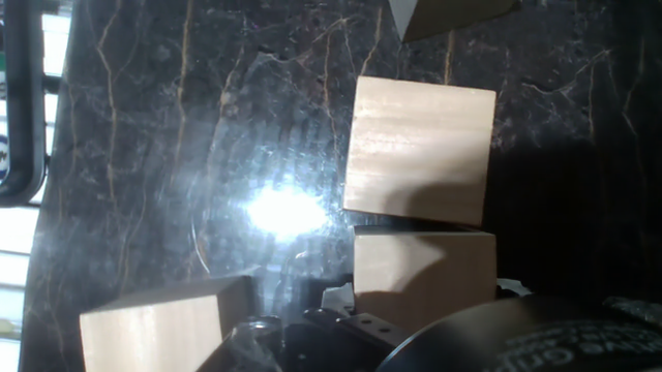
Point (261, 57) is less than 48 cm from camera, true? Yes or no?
Yes
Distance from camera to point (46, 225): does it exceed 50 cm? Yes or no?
No
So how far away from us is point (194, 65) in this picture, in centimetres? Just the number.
26.2
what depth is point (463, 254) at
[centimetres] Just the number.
16.9
